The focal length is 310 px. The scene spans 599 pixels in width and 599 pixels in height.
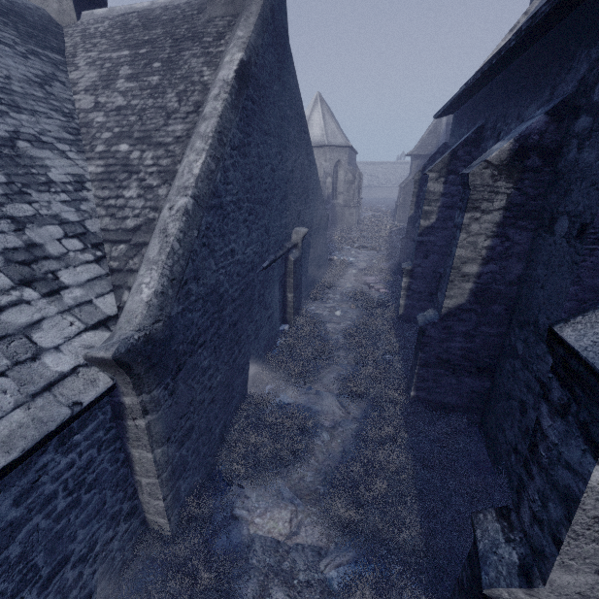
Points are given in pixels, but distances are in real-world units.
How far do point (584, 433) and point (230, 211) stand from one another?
521cm

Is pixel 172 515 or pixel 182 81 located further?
pixel 182 81

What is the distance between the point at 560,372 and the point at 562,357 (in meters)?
0.18

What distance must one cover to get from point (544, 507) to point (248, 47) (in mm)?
7846

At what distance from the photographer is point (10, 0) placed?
24.1ft

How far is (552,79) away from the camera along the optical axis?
16.4 ft

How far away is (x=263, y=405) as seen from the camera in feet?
23.0

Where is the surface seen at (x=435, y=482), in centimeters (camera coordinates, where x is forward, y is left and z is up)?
(510, -222, -301)

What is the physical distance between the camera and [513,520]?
2562 mm

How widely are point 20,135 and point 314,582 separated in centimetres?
763

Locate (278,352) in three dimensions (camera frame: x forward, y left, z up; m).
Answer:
(9.22, 0.64, -1.59)

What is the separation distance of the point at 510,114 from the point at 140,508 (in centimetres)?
973

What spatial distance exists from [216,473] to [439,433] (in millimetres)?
4198

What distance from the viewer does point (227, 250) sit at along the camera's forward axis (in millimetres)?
5457

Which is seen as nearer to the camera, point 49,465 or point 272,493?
point 49,465

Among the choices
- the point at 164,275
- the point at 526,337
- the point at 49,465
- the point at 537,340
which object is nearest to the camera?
the point at 49,465

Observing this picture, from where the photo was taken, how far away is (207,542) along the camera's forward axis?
169 inches

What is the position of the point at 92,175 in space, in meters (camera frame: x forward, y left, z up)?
(5.25, 3.51, 2.11)

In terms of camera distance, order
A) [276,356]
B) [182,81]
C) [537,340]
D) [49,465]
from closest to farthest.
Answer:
[49,465] < [537,340] < [182,81] < [276,356]

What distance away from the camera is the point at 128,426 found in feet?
12.0

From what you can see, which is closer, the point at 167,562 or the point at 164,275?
the point at 164,275

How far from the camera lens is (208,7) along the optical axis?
701 cm

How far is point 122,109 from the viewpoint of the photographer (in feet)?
19.6
